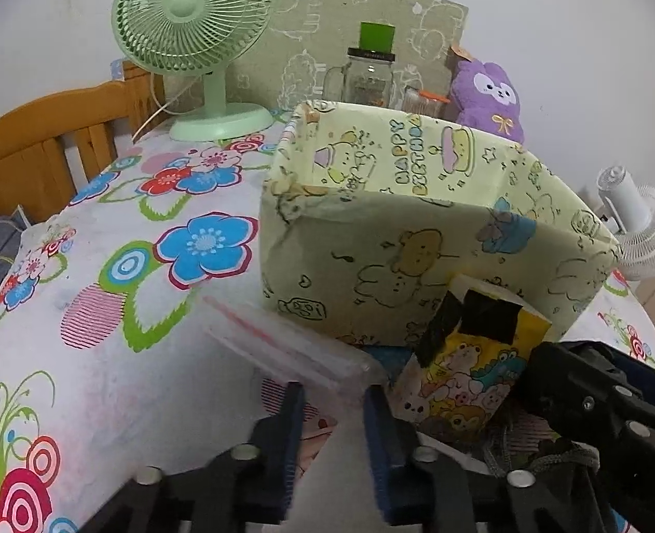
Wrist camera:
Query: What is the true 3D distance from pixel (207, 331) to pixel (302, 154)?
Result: It comes to 123 millimeters.
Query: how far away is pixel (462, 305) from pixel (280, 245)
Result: About 76 millimeters apart.
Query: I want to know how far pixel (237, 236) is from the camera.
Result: 251 millimeters from the camera.
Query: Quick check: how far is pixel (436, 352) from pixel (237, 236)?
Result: About 183 millimeters.
